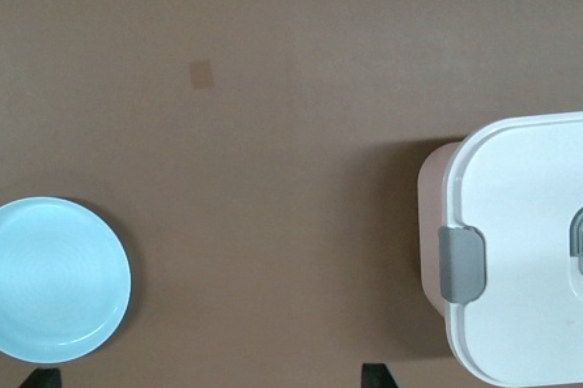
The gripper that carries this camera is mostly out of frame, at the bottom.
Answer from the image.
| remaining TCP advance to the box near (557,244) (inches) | 10.2 |
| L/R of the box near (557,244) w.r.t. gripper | right |
